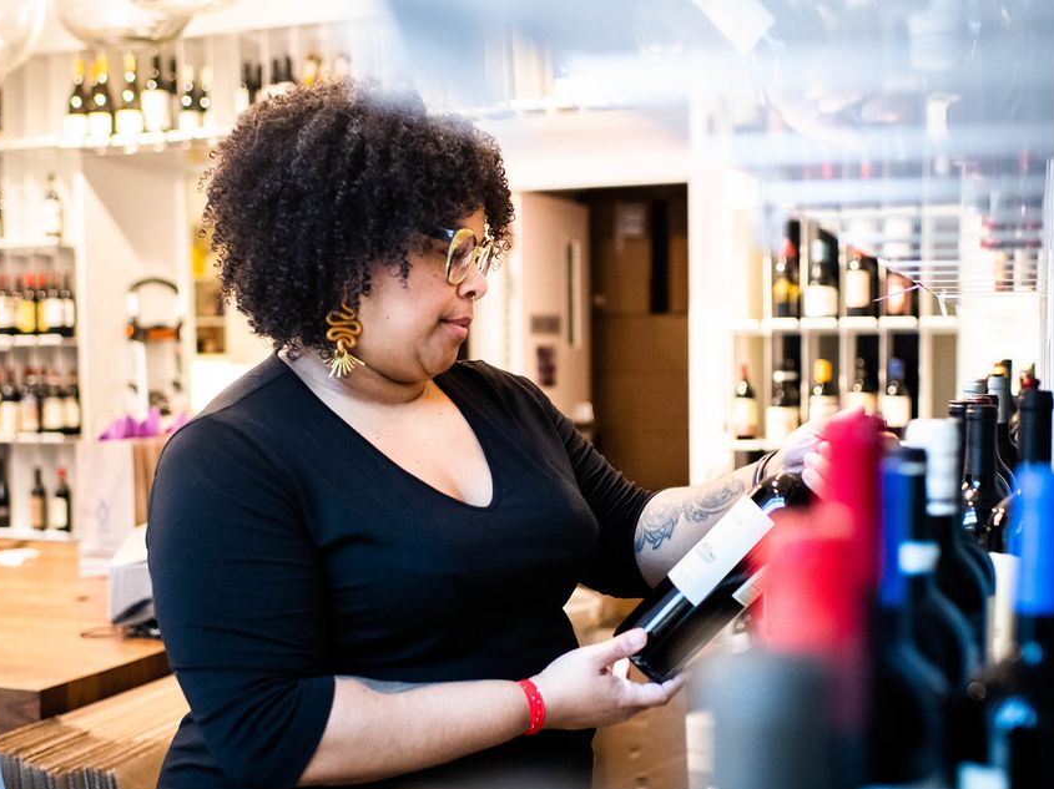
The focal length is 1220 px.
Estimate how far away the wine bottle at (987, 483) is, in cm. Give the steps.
Opposite edges: (988, 397), (988, 551)
Real size ≈ 11.7 cm
Apparent size = 551 - 397 = 154 px
Depth = focal length × real size / apparent size = 1220 × 11.7 / 154 = 92.7 cm
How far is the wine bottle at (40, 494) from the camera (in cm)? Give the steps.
Opposite edges: (39, 467), (39, 530)
Real size ≈ 27.7 cm
Apparent size = 530 - 467 = 63 px
Depth = focal length × real size / apparent size = 1220 × 27.7 / 63 = 536.4 cm
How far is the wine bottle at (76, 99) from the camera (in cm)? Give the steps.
Opposite edges: (80, 57), (75, 142)
Real size ≈ 35.1 cm
Apparent size = √((80 - 75)² + (142 - 57)²) = 85 px
Depth = focal length × real size / apparent size = 1220 × 35.1 / 85 = 503.8 cm
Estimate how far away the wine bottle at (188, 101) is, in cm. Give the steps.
Opposite edges: (190, 66), (187, 129)
Real size ≈ 24.9 cm
Apparent size = √((190 - 187)² + (129 - 66)²) = 63 px
Depth = focal length × real size / apparent size = 1220 × 24.9 / 63 = 482.2 cm
